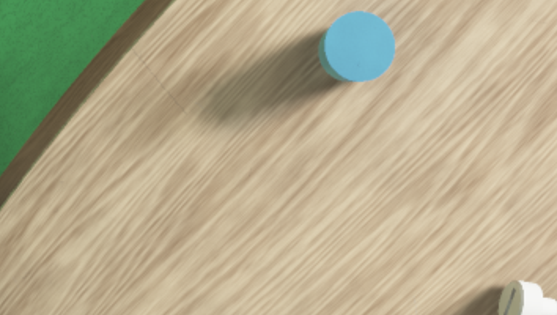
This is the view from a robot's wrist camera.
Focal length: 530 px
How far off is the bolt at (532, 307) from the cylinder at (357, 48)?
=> 17.9 centimetres
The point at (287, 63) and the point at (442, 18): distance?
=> 9.1 centimetres
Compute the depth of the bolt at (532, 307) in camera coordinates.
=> 27.5 centimetres
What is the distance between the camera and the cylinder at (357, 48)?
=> 24.1 centimetres
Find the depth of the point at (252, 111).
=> 29.1 centimetres
